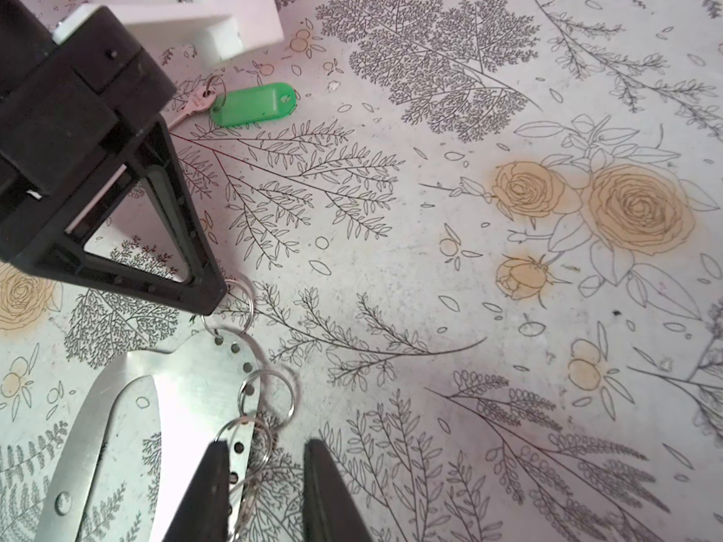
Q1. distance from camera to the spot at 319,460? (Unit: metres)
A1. 0.088 m

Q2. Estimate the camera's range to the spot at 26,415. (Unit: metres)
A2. 0.169 m

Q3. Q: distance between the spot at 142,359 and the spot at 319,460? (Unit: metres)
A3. 0.128 m

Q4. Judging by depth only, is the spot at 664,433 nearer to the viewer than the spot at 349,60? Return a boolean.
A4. true

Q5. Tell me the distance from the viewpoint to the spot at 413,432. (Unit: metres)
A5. 0.175 m

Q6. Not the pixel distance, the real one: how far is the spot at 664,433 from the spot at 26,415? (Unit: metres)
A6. 0.254 m

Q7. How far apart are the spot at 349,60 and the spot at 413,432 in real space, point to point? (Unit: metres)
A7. 0.178 m

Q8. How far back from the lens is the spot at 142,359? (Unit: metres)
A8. 0.178 m

